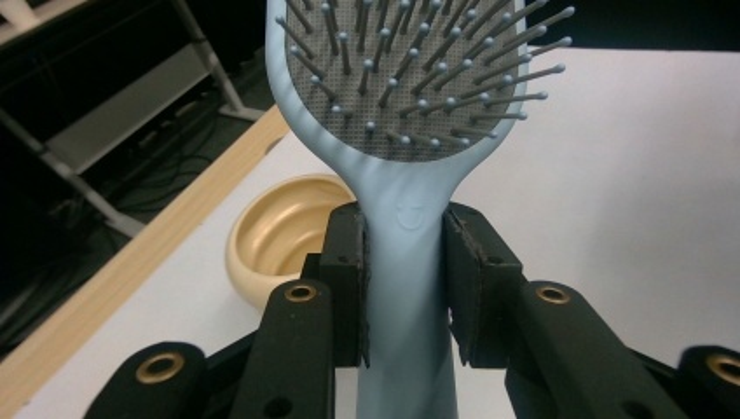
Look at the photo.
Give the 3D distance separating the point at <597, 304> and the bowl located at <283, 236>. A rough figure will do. 9 inches
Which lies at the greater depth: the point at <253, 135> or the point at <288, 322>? The point at <253, 135>
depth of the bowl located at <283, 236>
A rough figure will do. 11 inches
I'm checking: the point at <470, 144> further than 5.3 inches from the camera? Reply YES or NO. NO
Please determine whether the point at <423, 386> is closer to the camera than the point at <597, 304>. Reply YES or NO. YES
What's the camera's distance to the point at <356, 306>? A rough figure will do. 3 inches
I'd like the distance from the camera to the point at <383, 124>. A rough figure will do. 4 inches
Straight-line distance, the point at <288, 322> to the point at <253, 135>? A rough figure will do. 20 inches
